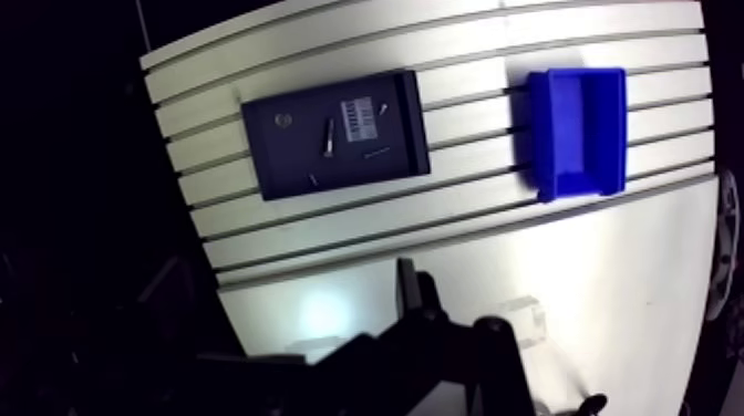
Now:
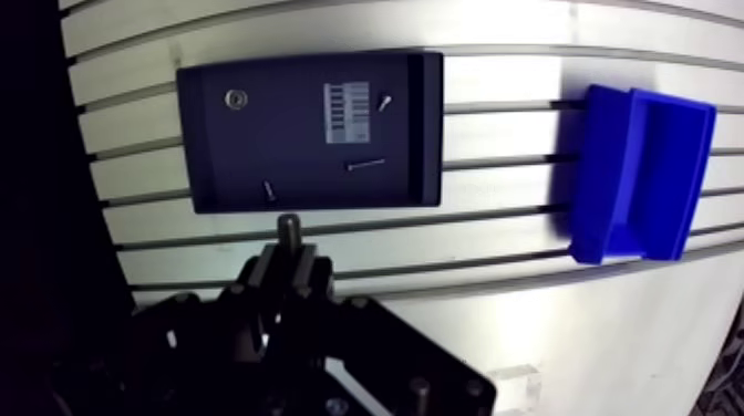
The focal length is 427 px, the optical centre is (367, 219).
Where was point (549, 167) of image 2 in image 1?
[510, 137]
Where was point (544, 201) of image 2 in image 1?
[511, 163]
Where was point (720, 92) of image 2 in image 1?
[643, 56]
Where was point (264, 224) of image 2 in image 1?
[313, 204]
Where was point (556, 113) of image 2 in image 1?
[507, 97]
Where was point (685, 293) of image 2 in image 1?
[655, 225]
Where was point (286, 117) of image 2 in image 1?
[319, 128]
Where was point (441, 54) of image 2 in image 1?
[413, 71]
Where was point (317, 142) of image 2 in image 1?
[341, 141]
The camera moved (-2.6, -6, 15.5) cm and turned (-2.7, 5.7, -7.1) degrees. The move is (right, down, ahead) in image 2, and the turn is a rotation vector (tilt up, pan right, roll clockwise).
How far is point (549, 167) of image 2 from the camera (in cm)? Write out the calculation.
Same point in image 1: (510, 137)
Lens distortion: too large to triangulate
Depth by eye ≈ 36.5 cm
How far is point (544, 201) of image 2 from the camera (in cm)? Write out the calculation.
Same point in image 1: (511, 163)
Lens distortion: too large to triangulate
Depth by eye ≈ 37.8 cm
